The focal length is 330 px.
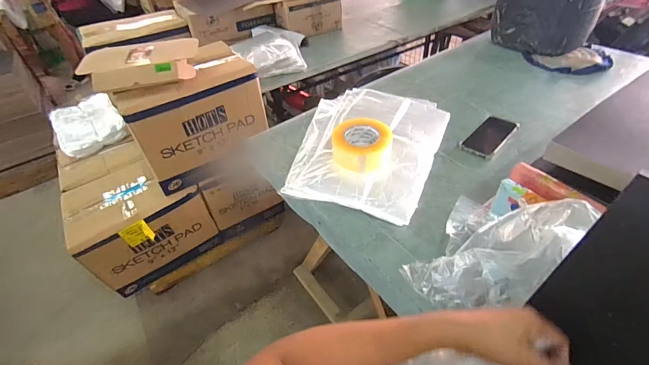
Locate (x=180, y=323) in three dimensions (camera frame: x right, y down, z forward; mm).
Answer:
(-662, 648, 1505)

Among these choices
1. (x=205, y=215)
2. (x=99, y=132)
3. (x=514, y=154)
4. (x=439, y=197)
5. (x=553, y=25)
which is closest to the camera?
(x=439, y=197)

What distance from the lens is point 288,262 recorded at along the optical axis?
1579 mm

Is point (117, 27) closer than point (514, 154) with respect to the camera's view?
No

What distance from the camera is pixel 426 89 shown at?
104.2cm

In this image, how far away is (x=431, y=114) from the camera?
0.88 meters

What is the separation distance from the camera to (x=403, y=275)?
565 mm

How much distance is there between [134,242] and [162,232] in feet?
0.35

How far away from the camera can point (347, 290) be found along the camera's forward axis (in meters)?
1.22

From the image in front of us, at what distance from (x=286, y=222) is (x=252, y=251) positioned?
0.23 metres

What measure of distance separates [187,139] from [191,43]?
345 mm

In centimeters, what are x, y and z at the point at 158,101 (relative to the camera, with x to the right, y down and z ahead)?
(-55.9, -27.3, 109.9)

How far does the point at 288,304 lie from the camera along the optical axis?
1509mm

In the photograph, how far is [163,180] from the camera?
1.25m

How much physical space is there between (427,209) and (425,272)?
5.93 inches

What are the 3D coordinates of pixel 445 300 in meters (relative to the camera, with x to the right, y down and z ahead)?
(0.199, 0.194, 0.535)

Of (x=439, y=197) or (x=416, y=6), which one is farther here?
(x=416, y=6)

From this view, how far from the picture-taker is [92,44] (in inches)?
68.23

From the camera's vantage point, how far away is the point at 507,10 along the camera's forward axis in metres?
1.14

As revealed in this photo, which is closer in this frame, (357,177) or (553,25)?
(357,177)

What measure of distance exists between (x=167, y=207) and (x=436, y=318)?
124.4cm

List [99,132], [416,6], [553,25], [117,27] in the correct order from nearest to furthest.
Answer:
[553,25] < [99,132] < [117,27] < [416,6]

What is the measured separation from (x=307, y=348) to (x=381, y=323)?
0.08 m
